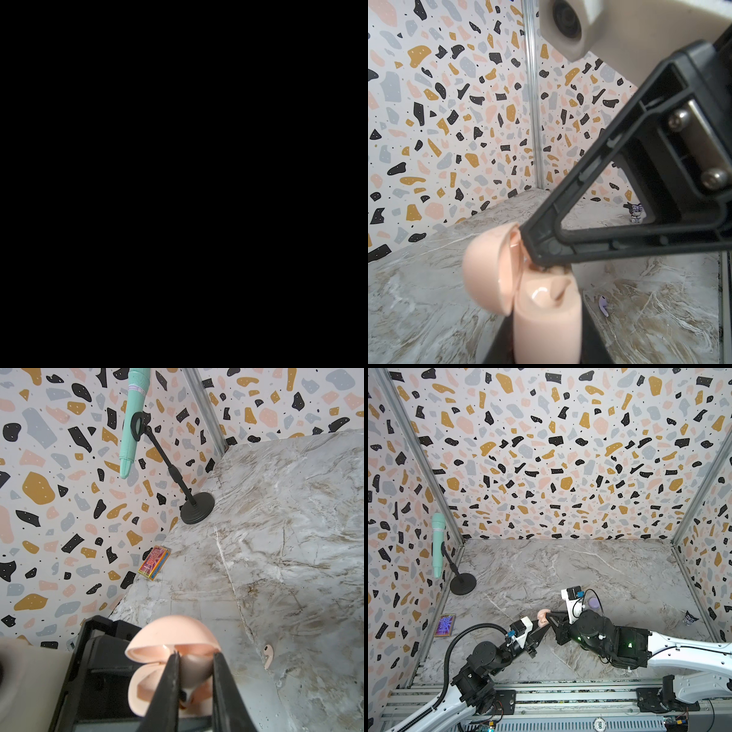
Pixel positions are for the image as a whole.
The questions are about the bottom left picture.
depth from camera for the pale earbud located at column 195, row 670 9.7 centimetres
In the gripper frame, what's the up/down move from the current aim to the pale earbud located at column 195, row 670? down: 0.5 centimetres
